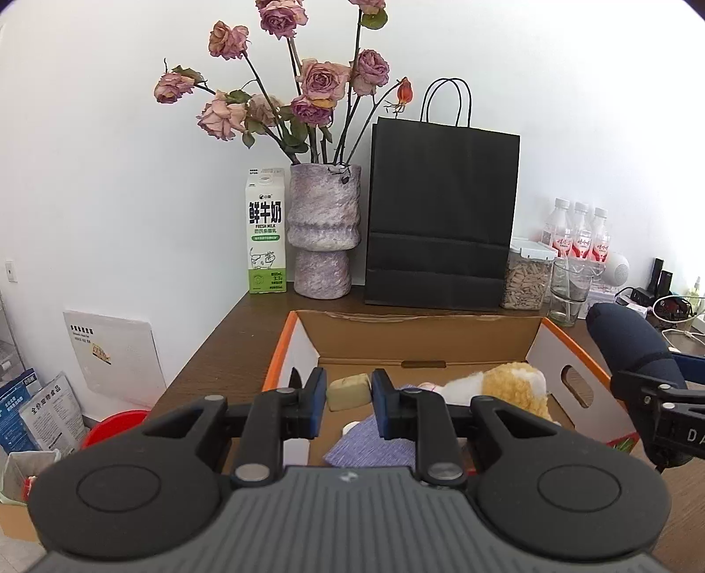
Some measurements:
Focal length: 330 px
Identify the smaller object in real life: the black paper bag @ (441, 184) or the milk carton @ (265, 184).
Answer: the milk carton
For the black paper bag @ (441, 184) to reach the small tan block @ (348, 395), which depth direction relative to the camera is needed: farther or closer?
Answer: closer
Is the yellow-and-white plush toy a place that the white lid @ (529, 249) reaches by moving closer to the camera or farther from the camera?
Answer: closer
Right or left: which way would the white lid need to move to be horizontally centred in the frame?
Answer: left
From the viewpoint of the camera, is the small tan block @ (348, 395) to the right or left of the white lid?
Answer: left
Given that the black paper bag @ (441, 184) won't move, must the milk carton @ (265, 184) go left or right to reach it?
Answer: right
